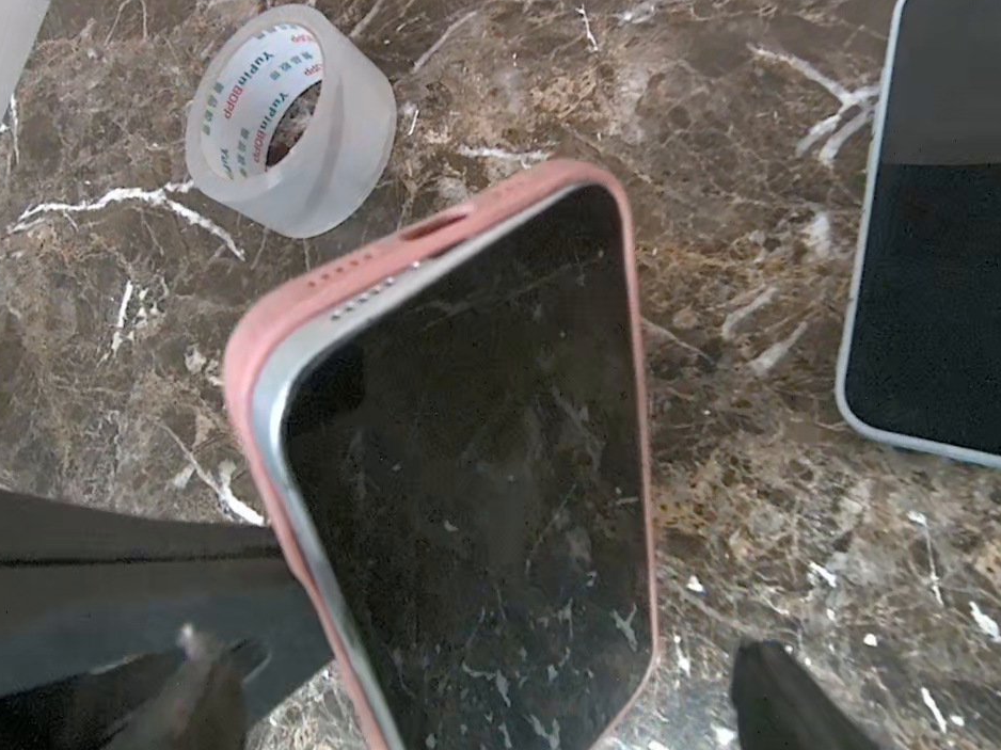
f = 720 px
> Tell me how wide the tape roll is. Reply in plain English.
Somewhere near 10.4cm.
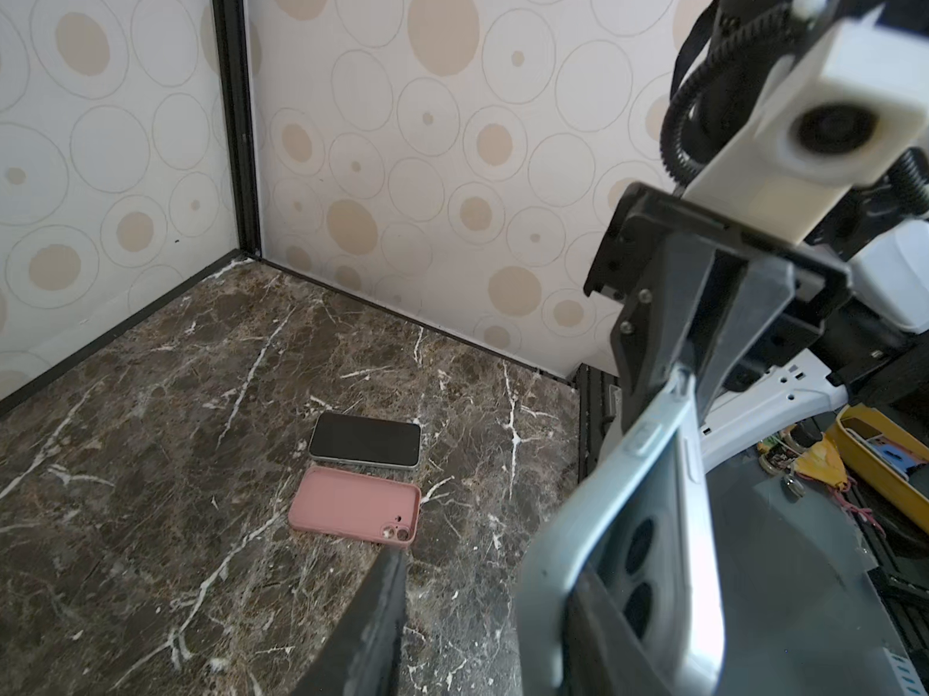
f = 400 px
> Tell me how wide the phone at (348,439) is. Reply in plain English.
Somewhere near 6.4cm.
